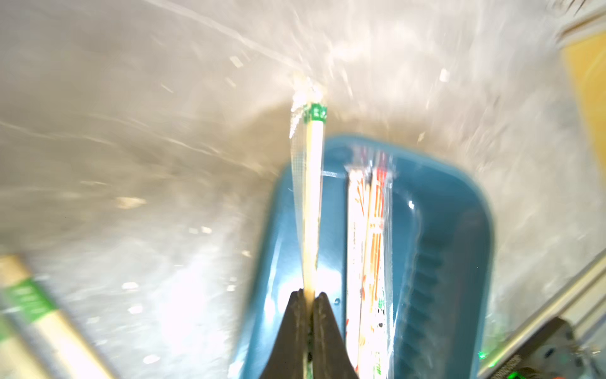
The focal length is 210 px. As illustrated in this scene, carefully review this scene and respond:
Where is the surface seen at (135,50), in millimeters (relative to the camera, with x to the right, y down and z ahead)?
(-127, -95, 159)

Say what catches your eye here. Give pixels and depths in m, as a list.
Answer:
- storage box (452,203): 0.176 m

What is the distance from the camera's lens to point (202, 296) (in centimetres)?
16.8

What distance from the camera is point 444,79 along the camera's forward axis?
0.22 m

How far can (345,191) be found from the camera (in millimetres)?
193

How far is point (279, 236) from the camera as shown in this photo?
0.18 m

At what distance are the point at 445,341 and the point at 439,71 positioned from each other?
0.23 metres

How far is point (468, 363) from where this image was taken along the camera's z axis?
0.14m

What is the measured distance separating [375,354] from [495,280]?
0.16m

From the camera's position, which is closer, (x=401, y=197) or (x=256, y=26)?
(x=256, y=26)

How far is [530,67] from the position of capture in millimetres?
247

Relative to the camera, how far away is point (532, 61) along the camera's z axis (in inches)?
9.78

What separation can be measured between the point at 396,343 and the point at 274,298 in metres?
0.12

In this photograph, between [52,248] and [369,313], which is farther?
[369,313]

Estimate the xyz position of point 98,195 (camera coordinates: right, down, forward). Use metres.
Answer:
(-0.149, 0.007, 0.153)

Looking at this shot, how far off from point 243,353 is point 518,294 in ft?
0.99

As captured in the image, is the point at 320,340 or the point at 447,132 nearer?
the point at 320,340

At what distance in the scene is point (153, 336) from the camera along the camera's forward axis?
160mm
